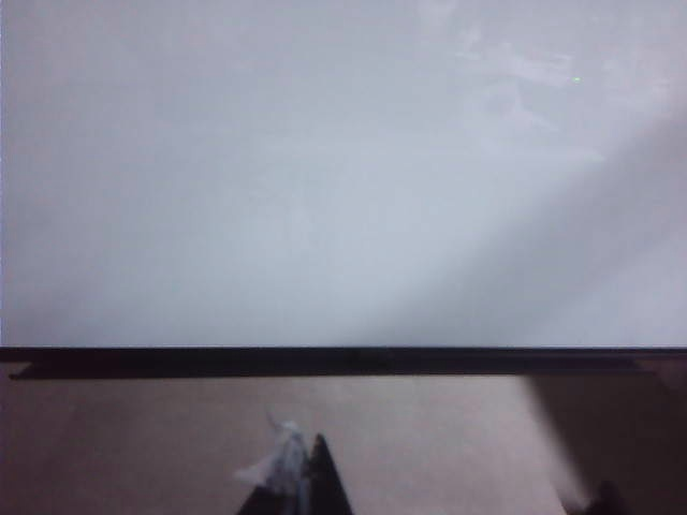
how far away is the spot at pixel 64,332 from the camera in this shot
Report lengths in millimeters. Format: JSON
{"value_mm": 459}
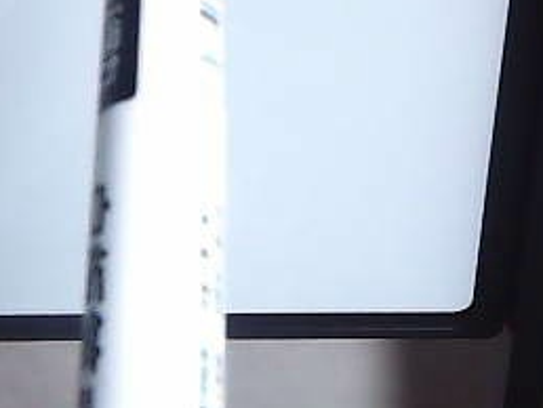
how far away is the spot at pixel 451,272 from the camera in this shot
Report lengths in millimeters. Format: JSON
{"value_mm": 459}
